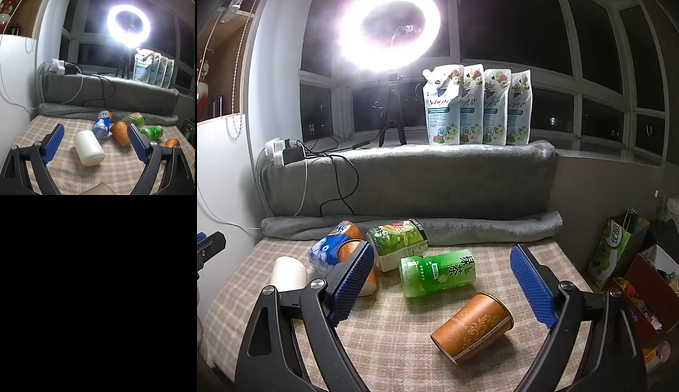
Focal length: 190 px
- the green bottle located at column 438, row 273 observed depth: 27.1 cm.
- farther from camera (the grey blanket roll located at column 481, row 230 vs the cloth located at column 393, row 333): The grey blanket roll.
- the green-labelled tub located at column 397, row 242 depth: 32.1 cm.
- point column 298, row 271 depth estimate: 25.5 cm.
- which farther point column 399, row 44 or the orange paper cup located at column 472, row 327: Point column 399, row 44.
- far object point column 464, row 290 vs point column 562, row 166: Point column 562, row 166.
- more distant of point column 443, row 240 / point column 409, row 281: Point column 443, row 240.
